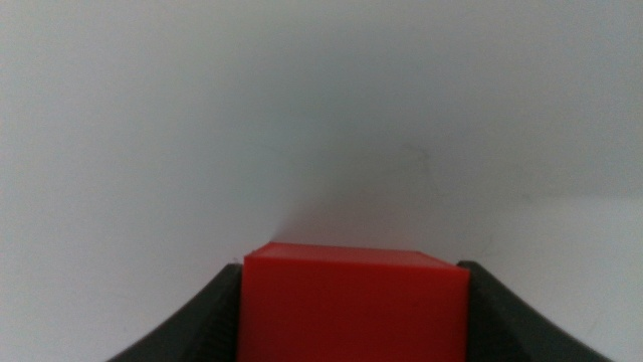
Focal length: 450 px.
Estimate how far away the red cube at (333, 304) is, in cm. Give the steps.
Real size ≈ 5.1 cm
Edges: (241, 301), (466, 310)
Size in the image = √((466 − 241)² + (310 − 301)²) = 225 px
Depth = focal length × real size ÷ size in the image = 450 × 5.1 ÷ 225 = 10.2 cm
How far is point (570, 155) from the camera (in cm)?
15.2
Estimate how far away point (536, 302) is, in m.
0.149
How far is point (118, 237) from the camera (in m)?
0.139
